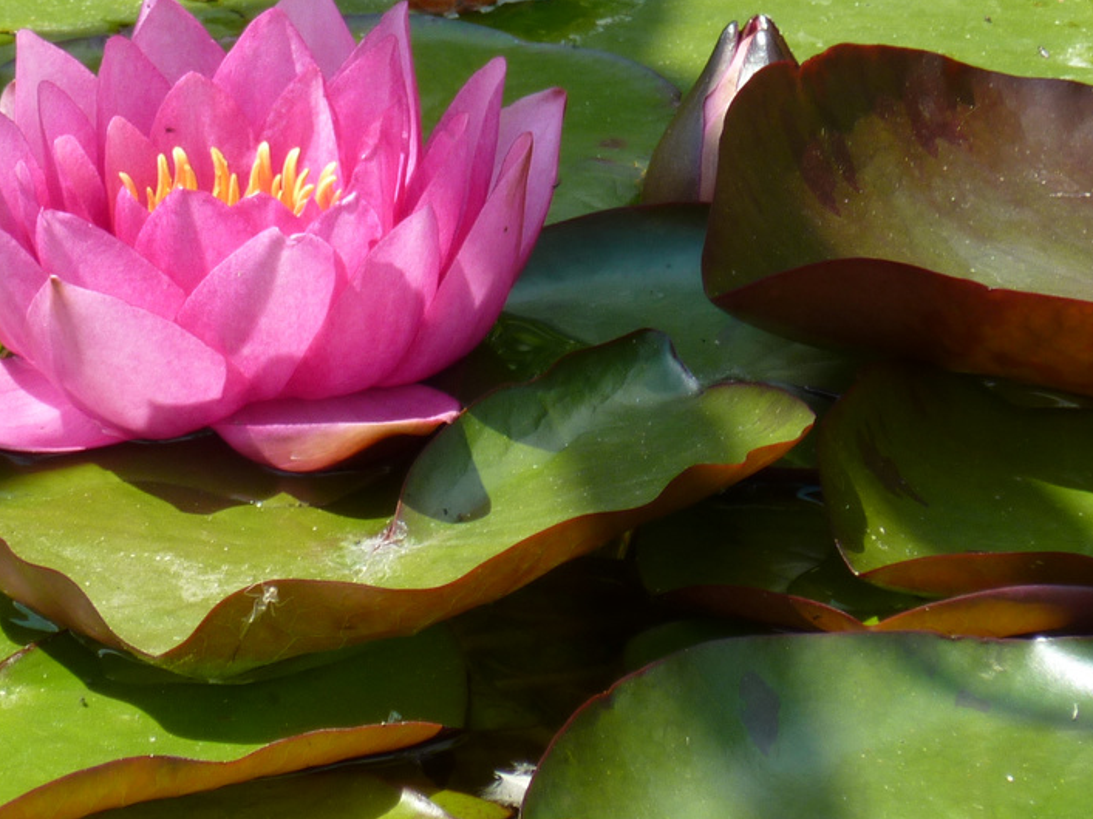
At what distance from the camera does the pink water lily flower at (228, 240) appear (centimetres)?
38.8 cm.

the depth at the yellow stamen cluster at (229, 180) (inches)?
16.6 in.

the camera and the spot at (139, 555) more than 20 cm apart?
Yes.

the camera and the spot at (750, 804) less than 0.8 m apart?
Yes.

